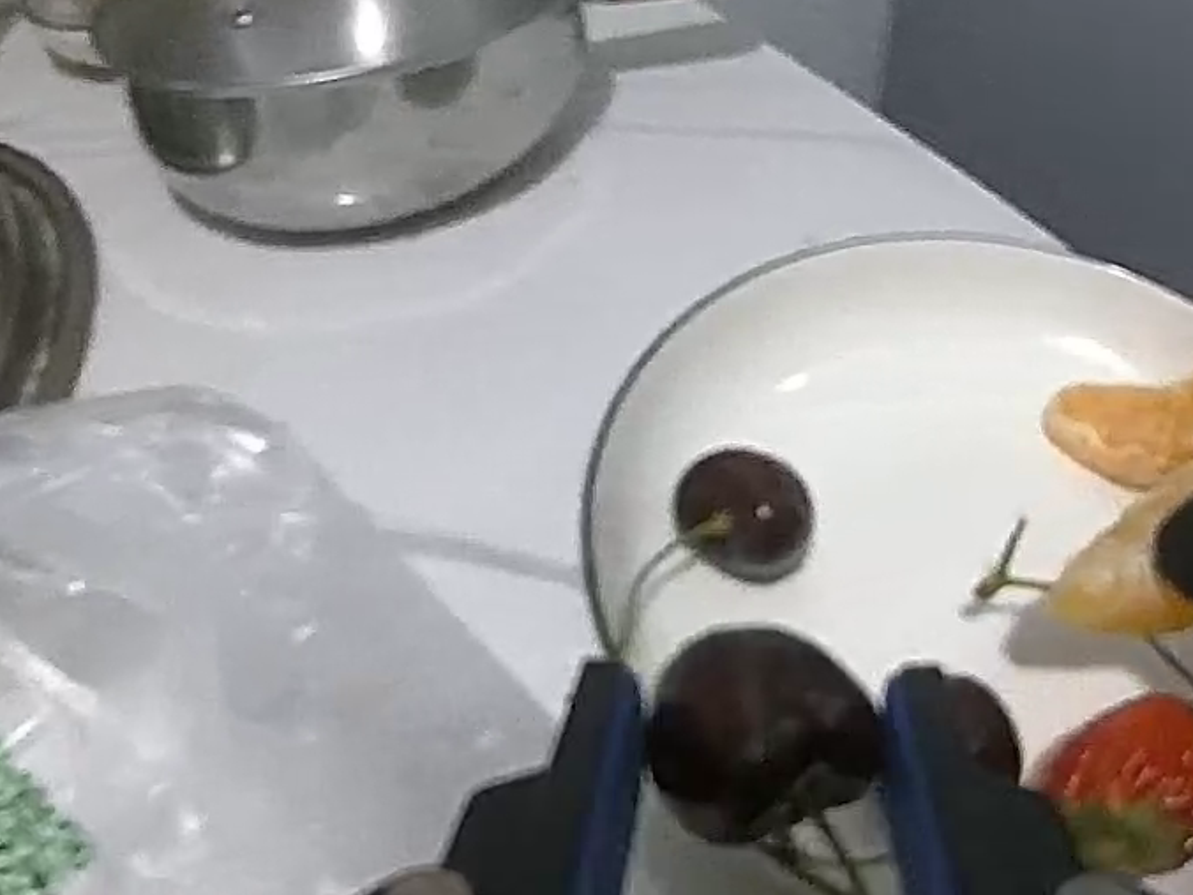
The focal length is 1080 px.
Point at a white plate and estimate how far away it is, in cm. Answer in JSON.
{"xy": [893, 368], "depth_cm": 27.1}
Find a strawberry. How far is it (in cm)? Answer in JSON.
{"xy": [1137, 782], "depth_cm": 16.9}
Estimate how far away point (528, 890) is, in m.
0.082
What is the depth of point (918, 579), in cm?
23.3
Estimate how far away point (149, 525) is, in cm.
17.0
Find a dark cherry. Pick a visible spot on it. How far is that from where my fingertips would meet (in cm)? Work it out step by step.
Where the fingertips would meet: at (752, 710), depth ≈ 13.1 cm
Dark cherry: at (756, 735), depth ≈ 11.1 cm
Forward = object depth - fingertip depth = 11.1 - 13.1 = -2.0 cm
Right of the fingertips ≈ 0.0 cm
Down from the fingertips ≈ -0.2 cm
Distance = √(forward² + right² + down²) = √((-2.0)² + 0.0² + (-0.2)²) = 2.0 cm
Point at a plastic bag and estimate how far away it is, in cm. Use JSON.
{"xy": [166, 710], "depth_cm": 17.3}
